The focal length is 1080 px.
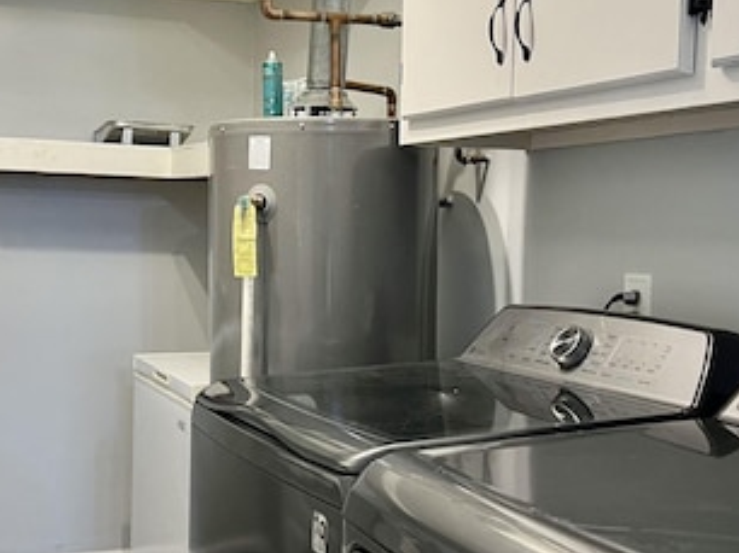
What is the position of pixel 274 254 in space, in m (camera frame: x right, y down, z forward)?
(-0.20, -0.05, 2.25)

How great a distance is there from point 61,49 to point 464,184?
1.85 m

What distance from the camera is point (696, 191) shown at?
1812 millimetres

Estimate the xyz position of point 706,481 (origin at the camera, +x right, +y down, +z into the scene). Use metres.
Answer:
(0.34, 0.21, 1.11)

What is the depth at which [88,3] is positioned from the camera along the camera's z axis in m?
3.73

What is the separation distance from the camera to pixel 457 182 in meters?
2.53

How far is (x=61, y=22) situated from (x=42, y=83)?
0.73 ft

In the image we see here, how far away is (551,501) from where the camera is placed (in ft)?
3.39

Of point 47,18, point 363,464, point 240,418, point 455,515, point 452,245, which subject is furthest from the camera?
point 47,18

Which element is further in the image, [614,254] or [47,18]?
[47,18]

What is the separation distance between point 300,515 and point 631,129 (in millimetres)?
945

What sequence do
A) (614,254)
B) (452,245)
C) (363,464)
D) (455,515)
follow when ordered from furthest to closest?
1. (452,245)
2. (614,254)
3. (363,464)
4. (455,515)

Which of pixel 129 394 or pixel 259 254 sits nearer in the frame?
pixel 259 254

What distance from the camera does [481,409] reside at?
155cm

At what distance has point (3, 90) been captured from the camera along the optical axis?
3627 millimetres

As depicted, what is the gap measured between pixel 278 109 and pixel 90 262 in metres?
1.43

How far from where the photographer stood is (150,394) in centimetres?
305

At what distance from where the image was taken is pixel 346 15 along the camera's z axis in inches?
94.0

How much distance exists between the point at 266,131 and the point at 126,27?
1759mm

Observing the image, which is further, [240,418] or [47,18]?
[47,18]

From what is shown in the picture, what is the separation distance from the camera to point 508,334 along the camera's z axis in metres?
1.95

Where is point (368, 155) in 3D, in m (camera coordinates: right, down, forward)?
(0.00, -0.25, 2.23)

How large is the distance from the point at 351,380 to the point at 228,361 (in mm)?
580
